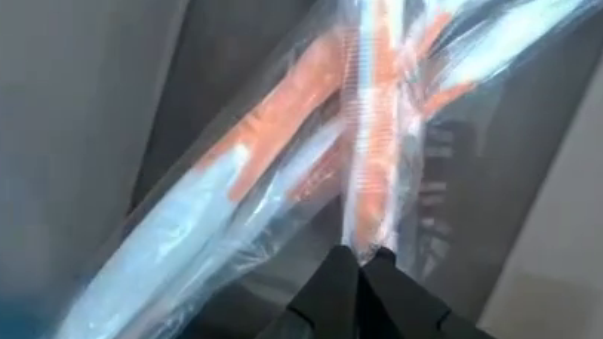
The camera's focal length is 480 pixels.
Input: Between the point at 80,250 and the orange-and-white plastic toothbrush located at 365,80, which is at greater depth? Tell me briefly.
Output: I'd go with the point at 80,250.
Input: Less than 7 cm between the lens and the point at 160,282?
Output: No
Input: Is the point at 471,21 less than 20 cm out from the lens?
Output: Yes
